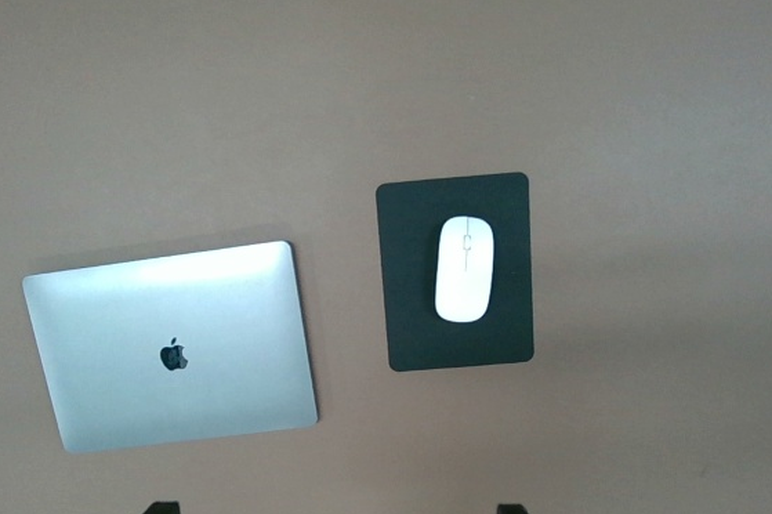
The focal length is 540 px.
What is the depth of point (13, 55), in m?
0.558
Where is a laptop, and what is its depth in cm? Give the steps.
Pixel: (169, 350)
Endpoints: (42, 368), (304, 332)
Apparent size = sqrt((304 - 42)**2 + (368 - 332)**2) = 264 px
Real size ~ 30.8 cm
Distance = focal length * real size / apparent size = 540 * 30.8 / 264 = 63.0 cm
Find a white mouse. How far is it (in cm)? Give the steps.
Pixel: (464, 278)
Endpoints: (461, 322), (468, 218)
Apparent size = sqrt((468 - 461)**2 + (322 - 218)**2) = 104 px
Real size ~ 11.1 cm
Distance = focal length * real size / apparent size = 540 * 11.1 / 104 = 57.6 cm
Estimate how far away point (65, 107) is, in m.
0.566
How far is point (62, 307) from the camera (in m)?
0.600
